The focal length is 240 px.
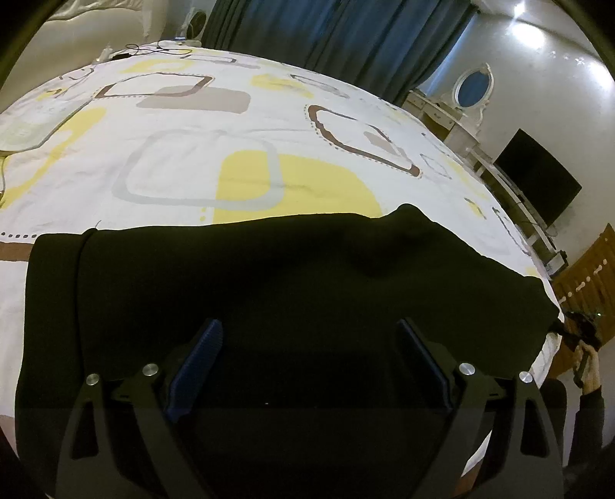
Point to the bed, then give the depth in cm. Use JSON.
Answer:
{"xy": [215, 127], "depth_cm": 25.7}

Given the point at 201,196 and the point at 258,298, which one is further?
the point at 201,196

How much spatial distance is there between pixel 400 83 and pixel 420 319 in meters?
3.46

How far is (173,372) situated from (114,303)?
0.06 metres

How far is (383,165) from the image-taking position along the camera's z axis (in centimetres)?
38.0

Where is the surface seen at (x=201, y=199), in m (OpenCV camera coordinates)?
(-0.087, -0.046, 0.172)

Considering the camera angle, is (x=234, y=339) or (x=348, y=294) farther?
(x=348, y=294)

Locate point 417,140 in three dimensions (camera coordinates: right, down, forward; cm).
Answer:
(41.5, -44.8, 76.2)

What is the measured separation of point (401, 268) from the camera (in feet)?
0.64

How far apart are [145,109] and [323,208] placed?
313mm

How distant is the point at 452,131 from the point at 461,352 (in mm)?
2559

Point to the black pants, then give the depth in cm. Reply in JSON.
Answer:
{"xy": [291, 276], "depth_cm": 14.8}

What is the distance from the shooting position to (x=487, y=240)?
16.44 inches

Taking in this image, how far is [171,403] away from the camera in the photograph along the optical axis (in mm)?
52

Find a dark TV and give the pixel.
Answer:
[538, 177]

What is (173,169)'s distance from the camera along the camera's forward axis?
0.598ft

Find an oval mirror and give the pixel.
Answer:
(472,88)

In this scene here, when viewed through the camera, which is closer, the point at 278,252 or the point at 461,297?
the point at 278,252

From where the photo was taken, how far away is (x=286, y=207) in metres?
0.20

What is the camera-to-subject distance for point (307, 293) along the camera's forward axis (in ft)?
0.48

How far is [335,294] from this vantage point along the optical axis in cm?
15.5
